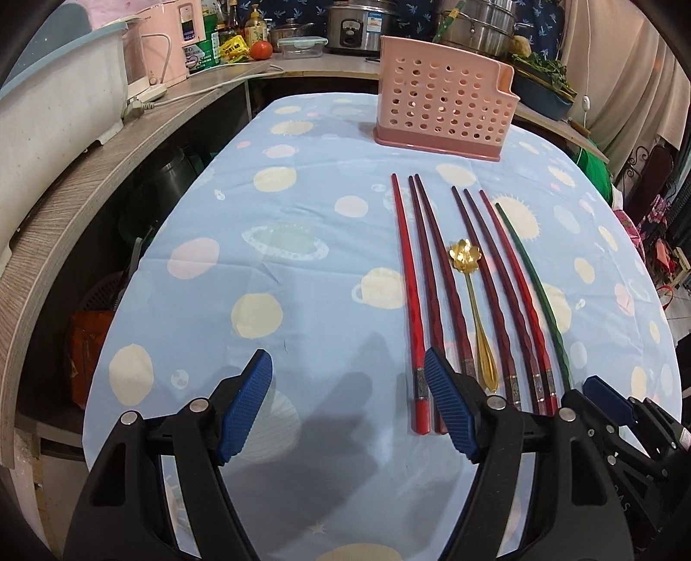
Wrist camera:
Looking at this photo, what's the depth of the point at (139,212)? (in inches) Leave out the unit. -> 15.8
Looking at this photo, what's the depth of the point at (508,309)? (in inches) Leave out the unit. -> 6.9
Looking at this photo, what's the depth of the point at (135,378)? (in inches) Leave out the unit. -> 5.2
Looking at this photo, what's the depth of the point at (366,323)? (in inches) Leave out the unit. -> 6.6
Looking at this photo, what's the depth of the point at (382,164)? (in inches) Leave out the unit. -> 10.9
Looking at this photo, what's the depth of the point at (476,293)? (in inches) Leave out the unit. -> 7.2
